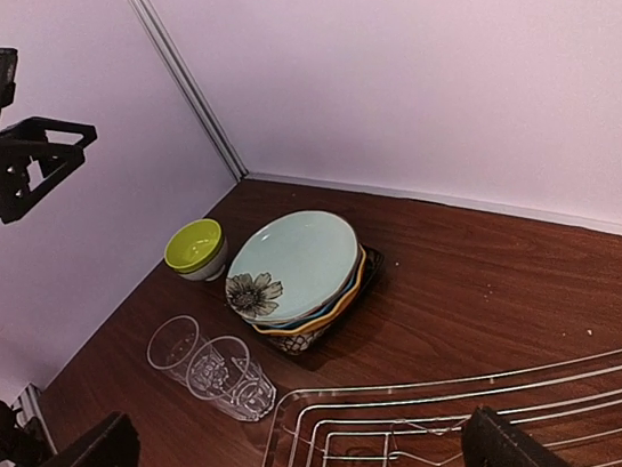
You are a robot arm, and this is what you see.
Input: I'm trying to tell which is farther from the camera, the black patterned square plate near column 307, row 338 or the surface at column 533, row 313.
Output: black patterned square plate near column 307, row 338
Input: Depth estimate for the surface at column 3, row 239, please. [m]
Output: 0.575
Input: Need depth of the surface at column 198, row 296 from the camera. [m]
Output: 0.659
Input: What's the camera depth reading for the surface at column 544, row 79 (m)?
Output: 0.385
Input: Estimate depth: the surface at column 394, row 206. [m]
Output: 0.638
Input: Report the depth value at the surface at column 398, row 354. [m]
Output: 0.437
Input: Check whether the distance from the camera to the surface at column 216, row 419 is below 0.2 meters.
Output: No
